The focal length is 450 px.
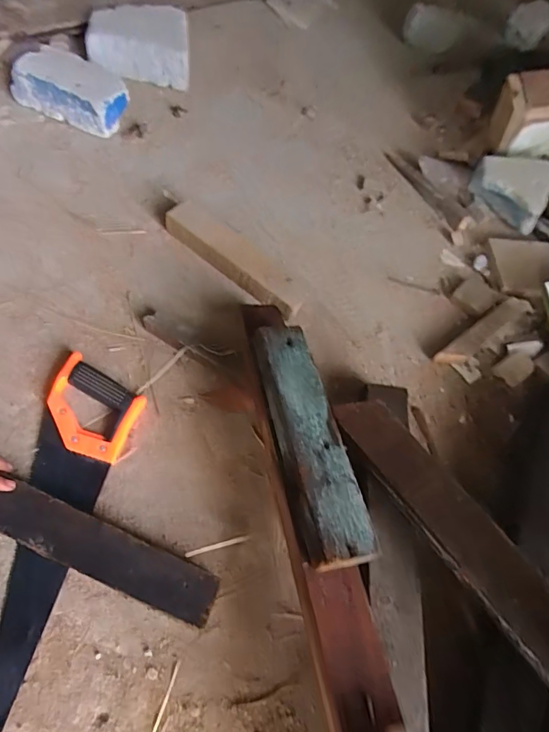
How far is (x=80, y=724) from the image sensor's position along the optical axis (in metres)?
0.40

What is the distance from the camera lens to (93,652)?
1.433ft

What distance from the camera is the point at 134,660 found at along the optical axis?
441 millimetres

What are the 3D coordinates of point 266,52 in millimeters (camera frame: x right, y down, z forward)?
(-35, -719, 1145)

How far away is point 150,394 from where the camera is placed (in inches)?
23.73

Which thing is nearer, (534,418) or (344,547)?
(344,547)

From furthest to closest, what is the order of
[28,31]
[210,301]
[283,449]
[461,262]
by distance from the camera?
1. [28,31]
2. [461,262]
3. [210,301]
4. [283,449]

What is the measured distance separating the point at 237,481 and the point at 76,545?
0.692ft

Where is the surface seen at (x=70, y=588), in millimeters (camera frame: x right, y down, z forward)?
(-234, 254, 460)

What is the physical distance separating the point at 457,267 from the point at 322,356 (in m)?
0.33

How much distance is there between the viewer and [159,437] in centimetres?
58.4

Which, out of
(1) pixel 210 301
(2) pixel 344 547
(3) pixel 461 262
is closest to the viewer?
(2) pixel 344 547

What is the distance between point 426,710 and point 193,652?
0.24 m

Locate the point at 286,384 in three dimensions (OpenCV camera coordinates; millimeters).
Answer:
(9, 25, 540)

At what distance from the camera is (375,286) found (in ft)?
2.64

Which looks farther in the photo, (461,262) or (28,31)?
(28,31)

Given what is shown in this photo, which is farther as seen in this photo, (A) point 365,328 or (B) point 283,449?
(A) point 365,328

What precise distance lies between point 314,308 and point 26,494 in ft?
1.62

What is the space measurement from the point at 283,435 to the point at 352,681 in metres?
0.25

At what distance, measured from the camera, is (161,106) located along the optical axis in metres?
0.96

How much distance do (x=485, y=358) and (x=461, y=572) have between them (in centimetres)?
37.7

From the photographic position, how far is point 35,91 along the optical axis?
0.83 m

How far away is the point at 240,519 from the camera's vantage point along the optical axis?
54.4 centimetres
